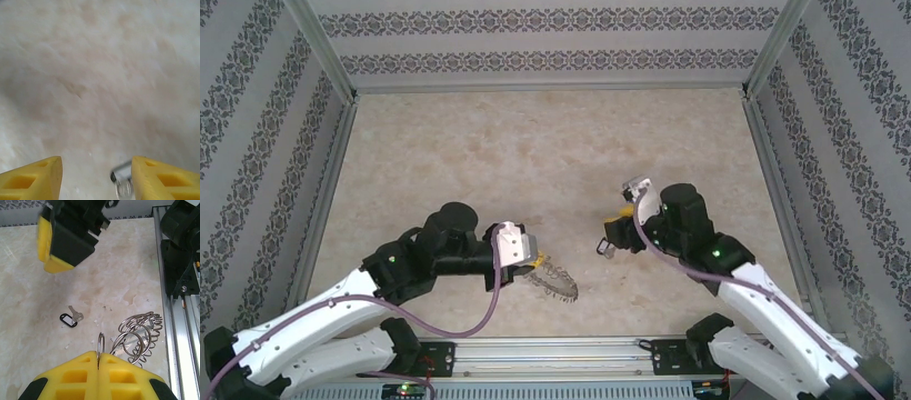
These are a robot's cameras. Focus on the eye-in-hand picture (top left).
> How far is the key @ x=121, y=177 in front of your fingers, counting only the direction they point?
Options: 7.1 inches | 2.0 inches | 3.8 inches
3.8 inches
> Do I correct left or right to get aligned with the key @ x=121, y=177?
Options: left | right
right
